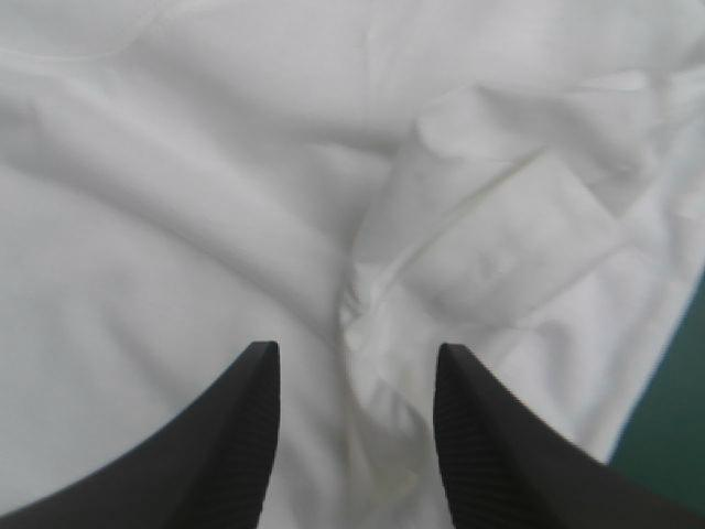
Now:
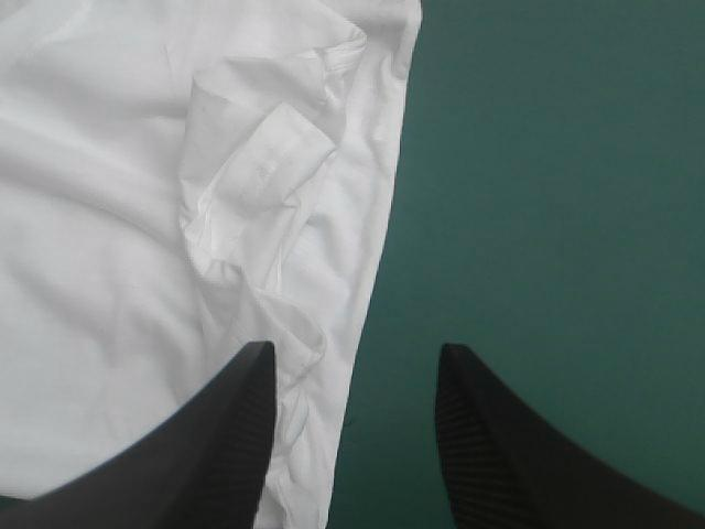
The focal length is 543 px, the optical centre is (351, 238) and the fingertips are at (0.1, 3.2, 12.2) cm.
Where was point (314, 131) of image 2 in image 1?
[595, 213]
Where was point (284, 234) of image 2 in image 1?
[498, 360]
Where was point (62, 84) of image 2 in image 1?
[198, 77]
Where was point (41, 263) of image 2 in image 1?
[146, 326]
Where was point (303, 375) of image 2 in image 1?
out of view
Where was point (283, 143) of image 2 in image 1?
[536, 228]
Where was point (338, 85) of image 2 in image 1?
[667, 139]
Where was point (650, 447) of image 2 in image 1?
out of view
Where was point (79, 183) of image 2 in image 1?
[206, 226]
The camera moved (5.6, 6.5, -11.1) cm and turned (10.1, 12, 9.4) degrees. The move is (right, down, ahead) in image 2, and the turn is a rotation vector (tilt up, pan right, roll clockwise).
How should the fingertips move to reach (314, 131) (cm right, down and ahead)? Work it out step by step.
In image 1: (595, 213)
Lens distortion: small
With the camera's turn undone = (595, 213) rotated by (-10.1, -12, -9.4) degrees = (470, 279)
Parallax in x = 470 − 314 = 156 px
Pixels from centre = 470 − 351 = 119 px
Depth = (focal length × move right − pixels from centre × move ahead) ÷ parallax = (543 × 5.6 − 119 × (-11.1)) ÷ 156 = (3040.8 − (-1320.9)) ÷ 156 = 4361.7 ÷ 156 = 28.0 cm
Right of the camera = (x − centre x) × depth ÷ focal length = (314 − 351) × 28.0 ÷ 543 = -1.9 cm
Down from the camera = (y − centre y) × depth ÷ focal length = (131 − 238) × 28.0 ÷ 543 = -5.5 cm
Offset = (right, down, depth) − fingertips = (-1.9, -5.5, 28.0) − (0.1, 3.2, 12.2) = (-2.0, -8.7, 15.8) cm
Between the fingers? no
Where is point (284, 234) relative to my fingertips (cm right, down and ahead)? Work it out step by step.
In image 1: (498, 360)
Lens distortion: small
With the camera's turn undone = (498, 360) rotated by (-10.1, -12, -9.4) degrees = (411, 441)
Parallax in y = 441 − 234 = 207 px
Pixels from centre = 441 − 238 = 203 px
Depth = (focal length × move down − pixels from centre × move ahead) ÷ parallax = (543 × 6.5 − 203 × (-11.1)) ÷ 207 = (3529.5 − (-2253.3)) ÷ 207 = 5782.8 ÷ 207 = 27.9 cm
Right of the camera = (x − centre x) × depth ÷ focal length = (284 − 351) × 27.9 ÷ 543 = -3.4 cm
Down from the camera = (y − centre y) × depth ÷ focal length = (234 − 238) × 27.9 ÷ 543 = -0.2 cm
Offset = (right, down, depth) − fingertips = (-3.4, -0.2, 27.9) − (0.1, 3.2, 12.2) = (-3.5, -3.4, 15.7) cm
Between the fingers? no
